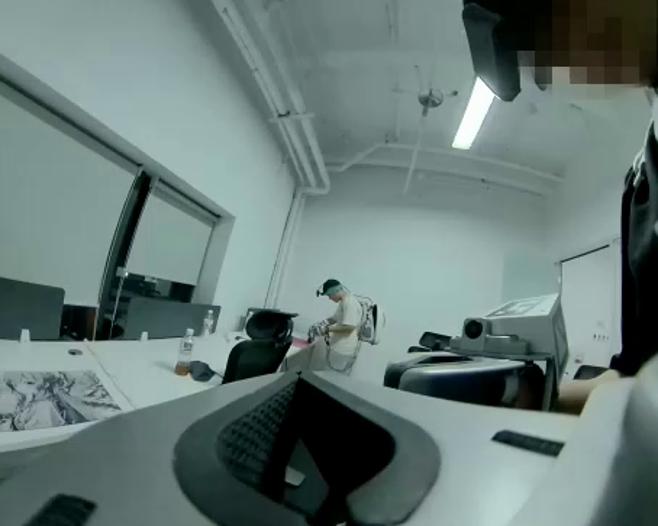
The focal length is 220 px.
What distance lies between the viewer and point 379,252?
2.82 metres

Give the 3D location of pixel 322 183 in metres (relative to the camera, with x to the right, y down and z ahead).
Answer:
(-0.072, -1.092, 2.910)

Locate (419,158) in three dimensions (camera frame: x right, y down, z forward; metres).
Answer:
(1.291, -1.447, 2.868)

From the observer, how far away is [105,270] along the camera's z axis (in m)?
0.82

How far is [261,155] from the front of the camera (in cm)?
195.1

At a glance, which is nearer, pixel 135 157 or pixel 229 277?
pixel 135 157

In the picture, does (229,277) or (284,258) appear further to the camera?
(284,258)

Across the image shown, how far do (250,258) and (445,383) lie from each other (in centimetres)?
213.6

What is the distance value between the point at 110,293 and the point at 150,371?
0.65 meters

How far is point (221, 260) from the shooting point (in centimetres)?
166.0

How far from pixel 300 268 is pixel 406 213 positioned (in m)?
1.60

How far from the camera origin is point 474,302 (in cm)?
255.4

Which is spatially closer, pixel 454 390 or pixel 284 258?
pixel 454 390

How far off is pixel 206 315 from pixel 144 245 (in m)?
0.66

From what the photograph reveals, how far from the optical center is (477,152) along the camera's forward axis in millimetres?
2556

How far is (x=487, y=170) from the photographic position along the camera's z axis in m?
2.74

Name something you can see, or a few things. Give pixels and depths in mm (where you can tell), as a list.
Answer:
- office chair [261,347]: 922 mm
- person [339,325]
- bottle [186,352]: 792 mm

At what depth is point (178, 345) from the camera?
3.545ft
